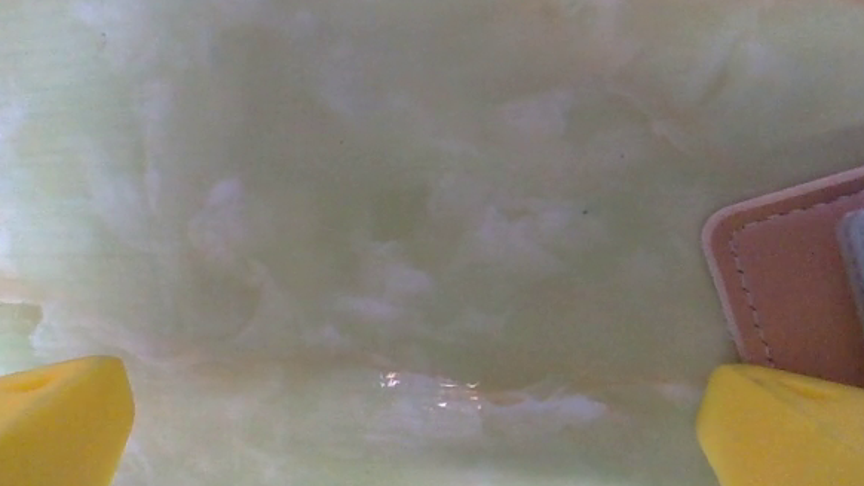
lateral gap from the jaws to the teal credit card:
Right 6.5 centimetres
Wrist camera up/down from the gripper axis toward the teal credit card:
Up
